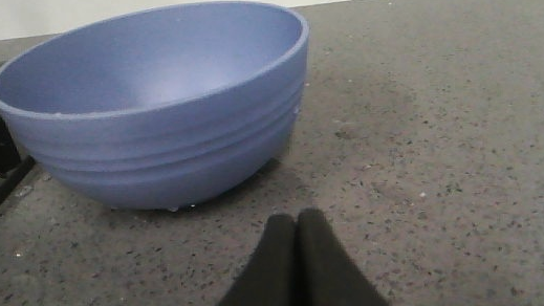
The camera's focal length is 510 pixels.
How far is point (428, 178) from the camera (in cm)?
25.1
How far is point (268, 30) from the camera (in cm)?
29.2
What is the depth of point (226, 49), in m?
0.317
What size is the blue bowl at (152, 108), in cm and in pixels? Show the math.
True size ~ 12.2 cm
Edge pixels: (19, 141), (304, 77)
Size in the image = sqrt((304 - 19)**2 + (141 - 77)**2) = 292 px
